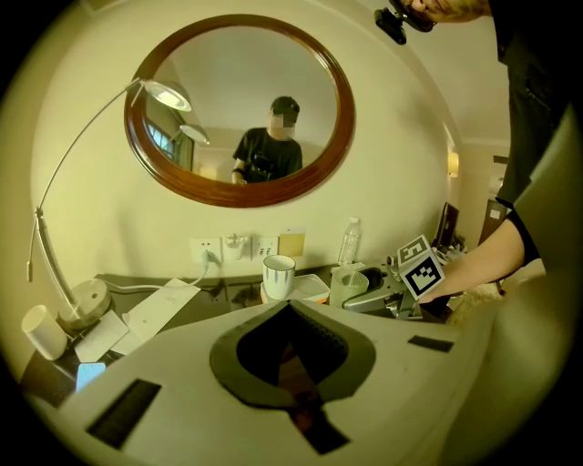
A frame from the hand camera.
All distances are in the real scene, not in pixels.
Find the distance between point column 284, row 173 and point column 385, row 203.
59.0 cm
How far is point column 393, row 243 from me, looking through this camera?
79.5 cm
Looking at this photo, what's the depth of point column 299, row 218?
48.9 cm
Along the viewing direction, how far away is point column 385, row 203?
64.6 cm
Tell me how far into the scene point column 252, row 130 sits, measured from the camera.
35.1 cm
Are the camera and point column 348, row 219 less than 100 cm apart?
yep
